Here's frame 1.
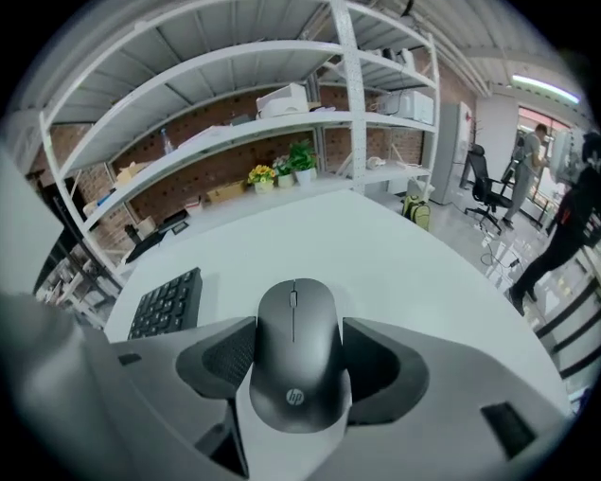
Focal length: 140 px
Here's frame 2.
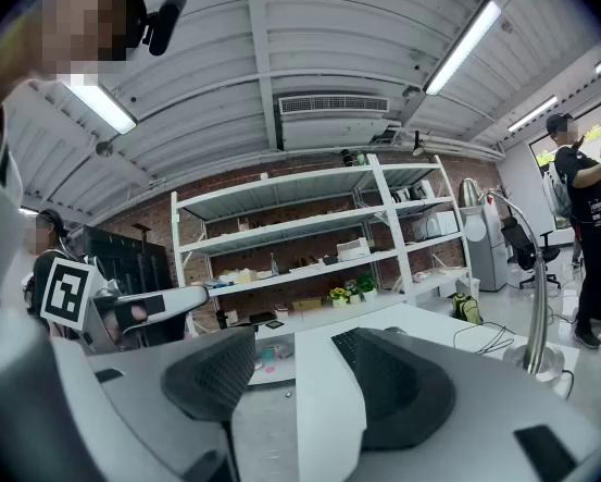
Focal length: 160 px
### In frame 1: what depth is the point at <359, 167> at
around 86.5 centimeters

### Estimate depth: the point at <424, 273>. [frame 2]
around 149.1 centimeters

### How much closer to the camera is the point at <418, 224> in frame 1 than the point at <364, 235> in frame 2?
90.3 centimeters

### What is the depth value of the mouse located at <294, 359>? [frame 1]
around 8.2 centimeters

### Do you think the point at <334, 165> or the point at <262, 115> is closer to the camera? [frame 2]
the point at <262, 115>

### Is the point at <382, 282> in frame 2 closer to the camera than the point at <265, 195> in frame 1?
nope

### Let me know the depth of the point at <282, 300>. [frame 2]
around 190.0 centimeters

